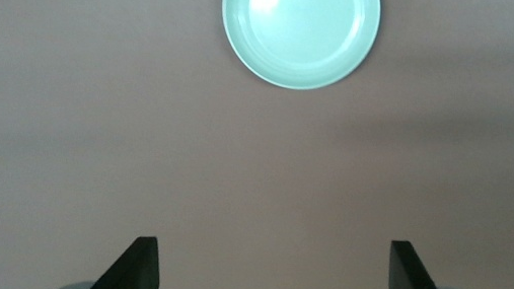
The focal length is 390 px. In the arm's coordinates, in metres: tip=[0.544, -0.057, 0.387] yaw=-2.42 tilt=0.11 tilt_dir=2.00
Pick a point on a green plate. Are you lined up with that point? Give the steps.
Green plate: pixel (301, 6)
Spot straight below the gripper: (301, 101)
Error right in the image ≈ 0.003 m
Error up in the image ≈ 0.128 m
Image right, in the arm's axes = (cos(yaw), sin(yaw)) = (cos(-2.42), sin(-2.42)) = (-0.751, -0.661)
Image up, in the arm's axes = (-sin(yaw), cos(yaw)) = (0.661, -0.751)
Move = error right × image right + error up × image up = 0.003 × (-0.751, -0.661) + 0.128 × (0.661, -0.751) = (0.082, -0.098) m
Target = tip + move = (0.544, -0.057) + (0.082, -0.098) = (0.626, -0.155) m
Distance to move = √(0.082² + (-0.098)²) = 0.128 m
Lined up (within 0.02 m)? 0.128 ≥ 0.02, so no
